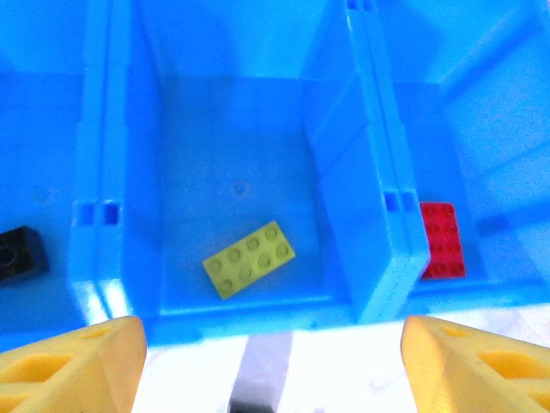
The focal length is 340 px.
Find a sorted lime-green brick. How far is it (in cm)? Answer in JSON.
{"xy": [249, 258], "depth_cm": 25.2}
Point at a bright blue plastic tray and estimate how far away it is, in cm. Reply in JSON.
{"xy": [365, 198], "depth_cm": 20.2}
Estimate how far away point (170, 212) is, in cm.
27.1
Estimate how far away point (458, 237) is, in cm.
28.0
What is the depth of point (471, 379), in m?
0.063
